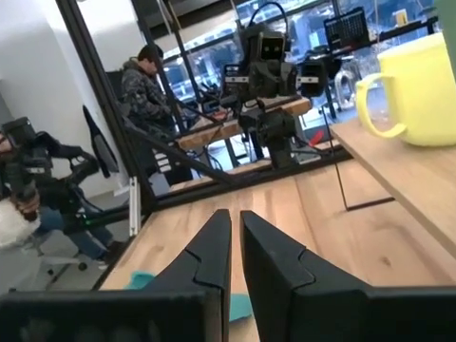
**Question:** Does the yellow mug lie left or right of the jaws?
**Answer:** right

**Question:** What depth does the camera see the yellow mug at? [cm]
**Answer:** approx. 25.9 cm

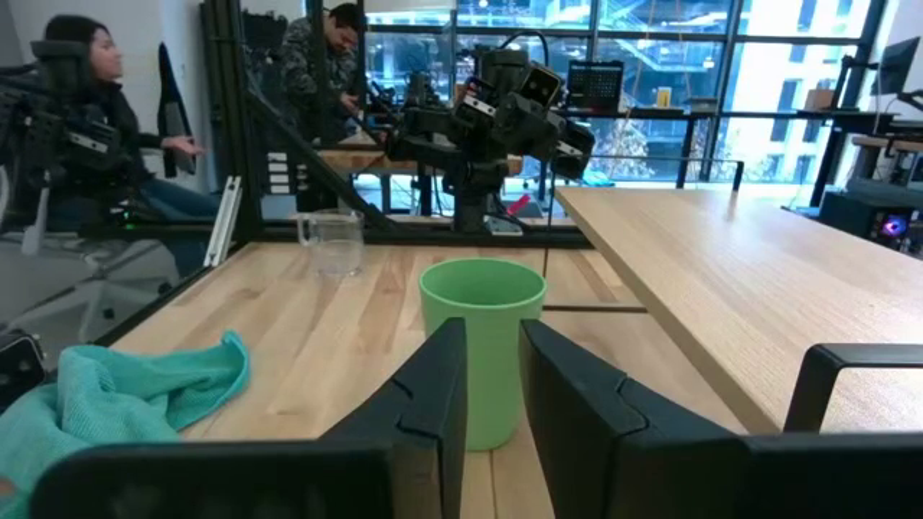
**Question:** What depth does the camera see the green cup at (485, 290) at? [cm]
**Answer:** approx. 35.8 cm

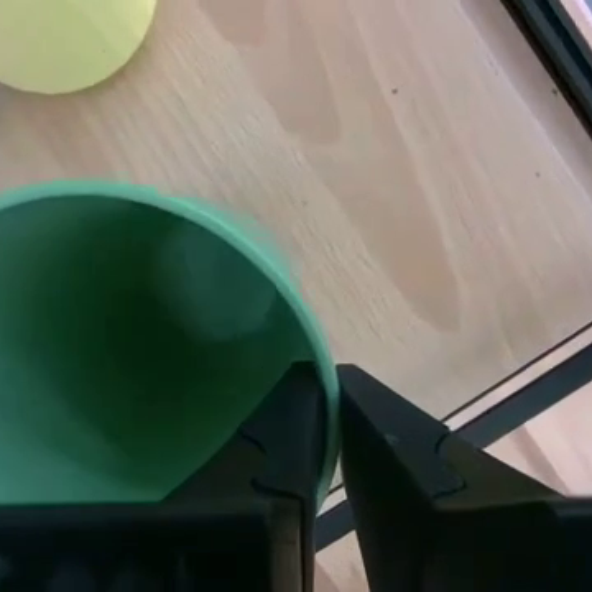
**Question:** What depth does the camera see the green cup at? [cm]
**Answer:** approx. 16.3 cm

